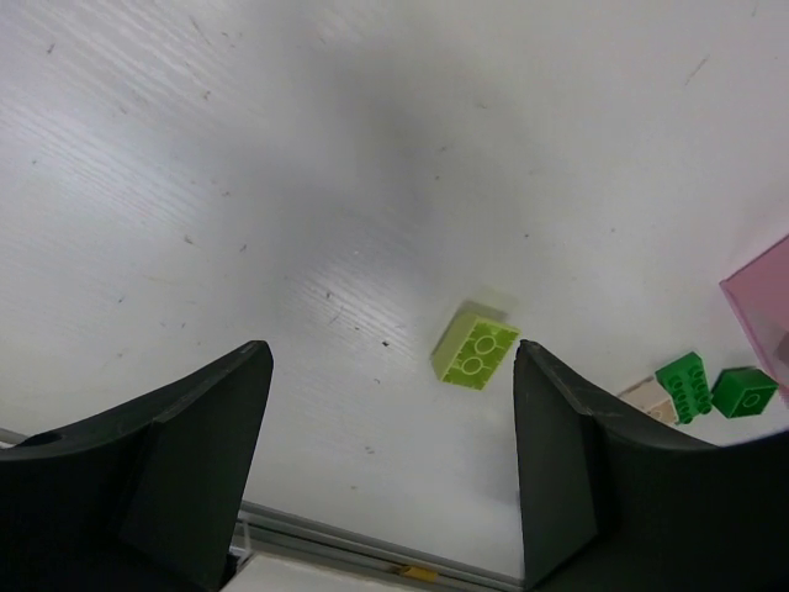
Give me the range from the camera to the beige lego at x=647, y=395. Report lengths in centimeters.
roughly 35.0 cm
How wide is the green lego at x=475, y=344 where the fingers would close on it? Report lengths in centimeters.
roughly 3.7 cm
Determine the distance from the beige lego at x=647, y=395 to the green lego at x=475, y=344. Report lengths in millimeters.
roughly 161 mm
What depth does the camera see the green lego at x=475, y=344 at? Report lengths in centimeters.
roughly 27.9 cm
